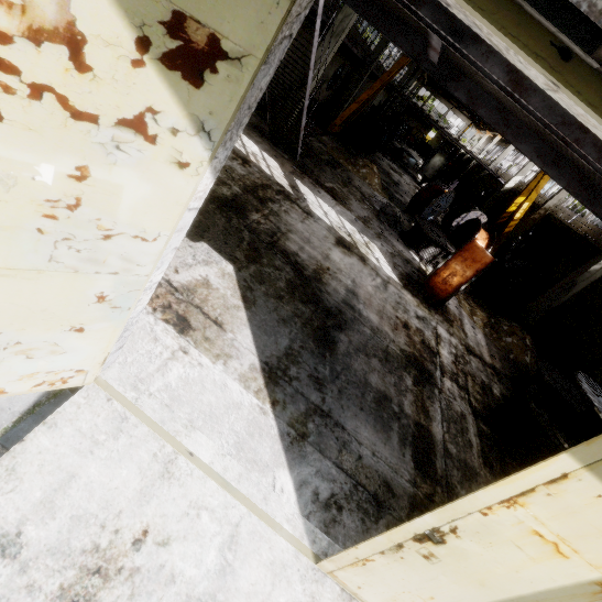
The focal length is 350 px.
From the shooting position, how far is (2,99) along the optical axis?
137 centimetres

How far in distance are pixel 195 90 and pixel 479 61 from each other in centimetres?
151

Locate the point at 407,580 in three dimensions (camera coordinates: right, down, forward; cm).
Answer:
(93, 243, 323)

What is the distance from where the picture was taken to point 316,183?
11.9 meters

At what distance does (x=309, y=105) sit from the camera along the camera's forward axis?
61.0 ft

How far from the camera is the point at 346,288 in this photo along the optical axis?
7931 millimetres

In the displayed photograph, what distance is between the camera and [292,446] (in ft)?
14.2

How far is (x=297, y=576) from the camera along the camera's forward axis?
11.4ft

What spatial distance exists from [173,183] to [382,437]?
187 inches

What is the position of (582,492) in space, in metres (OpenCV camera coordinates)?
(1.76, 1.19, 2.30)

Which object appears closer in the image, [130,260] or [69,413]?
[130,260]

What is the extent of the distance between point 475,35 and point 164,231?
212 centimetres

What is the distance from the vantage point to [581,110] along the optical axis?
1.58 meters

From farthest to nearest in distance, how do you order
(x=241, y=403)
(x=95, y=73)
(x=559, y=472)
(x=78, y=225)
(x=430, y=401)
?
(x=430, y=401) → (x=241, y=403) → (x=559, y=472) → (x=78, y=225) → (x=95, y=73)

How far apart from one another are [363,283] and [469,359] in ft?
11.7

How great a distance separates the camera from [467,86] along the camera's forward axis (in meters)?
3.49

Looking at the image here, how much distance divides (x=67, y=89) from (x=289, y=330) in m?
4.59

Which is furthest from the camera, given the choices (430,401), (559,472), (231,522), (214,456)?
(430,401)

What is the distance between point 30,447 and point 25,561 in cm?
79

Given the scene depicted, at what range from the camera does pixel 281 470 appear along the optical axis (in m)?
4.03

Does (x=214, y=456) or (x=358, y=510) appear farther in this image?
(x=358, y=510)

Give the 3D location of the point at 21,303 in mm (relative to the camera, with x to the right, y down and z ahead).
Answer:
(-1788, 8, 2233)

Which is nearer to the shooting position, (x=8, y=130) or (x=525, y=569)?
(x=8, y=130)
